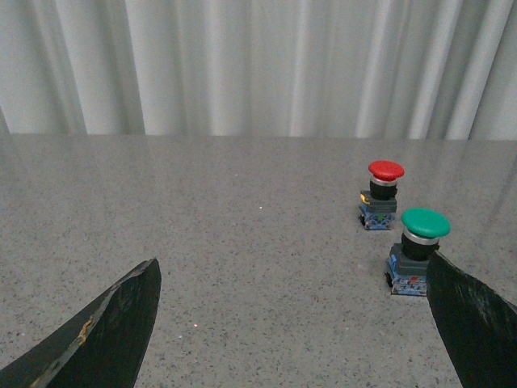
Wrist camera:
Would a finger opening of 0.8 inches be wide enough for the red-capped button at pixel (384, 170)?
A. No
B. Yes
A. No
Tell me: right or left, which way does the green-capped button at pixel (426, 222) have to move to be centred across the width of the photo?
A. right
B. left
B. left
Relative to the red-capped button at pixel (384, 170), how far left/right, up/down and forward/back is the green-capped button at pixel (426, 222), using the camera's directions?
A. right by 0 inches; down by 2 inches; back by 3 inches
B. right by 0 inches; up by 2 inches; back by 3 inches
A. right by 0 inches; down by 2 inches; back by 3 inches
